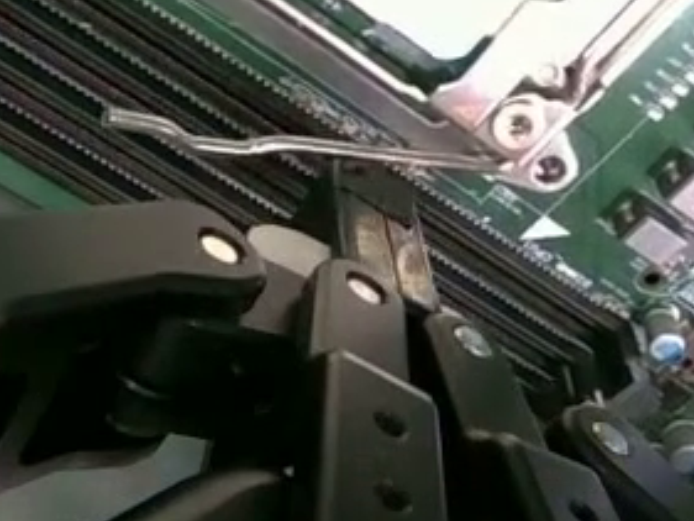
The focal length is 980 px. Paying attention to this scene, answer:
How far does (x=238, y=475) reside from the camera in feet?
0.296

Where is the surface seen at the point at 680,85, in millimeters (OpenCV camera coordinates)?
(53, -28, 162)

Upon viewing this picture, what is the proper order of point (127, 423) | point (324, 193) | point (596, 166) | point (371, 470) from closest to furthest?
point (371, 470)
point (127, 423)
point (324, 193)
point (596, 166)

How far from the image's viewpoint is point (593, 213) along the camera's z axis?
178 mm

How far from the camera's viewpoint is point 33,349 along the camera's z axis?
9.3cm

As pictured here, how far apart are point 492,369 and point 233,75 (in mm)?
67

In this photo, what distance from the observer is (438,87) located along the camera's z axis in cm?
15.7

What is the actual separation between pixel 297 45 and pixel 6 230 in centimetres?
7.3

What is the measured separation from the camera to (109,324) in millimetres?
101

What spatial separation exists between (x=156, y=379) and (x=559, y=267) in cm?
9.8

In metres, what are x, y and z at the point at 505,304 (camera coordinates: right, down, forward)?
(0.030, 0.008, 0.188)

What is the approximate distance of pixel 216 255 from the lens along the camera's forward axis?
113mm

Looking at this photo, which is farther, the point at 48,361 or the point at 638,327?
the point at 638,327

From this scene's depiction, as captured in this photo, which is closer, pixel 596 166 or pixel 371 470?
pixel 371 470

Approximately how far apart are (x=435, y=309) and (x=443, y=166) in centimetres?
4.1

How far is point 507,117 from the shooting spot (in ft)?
0.526

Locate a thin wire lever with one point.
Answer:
(275,146)

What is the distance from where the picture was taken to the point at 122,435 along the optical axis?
4.48 inches
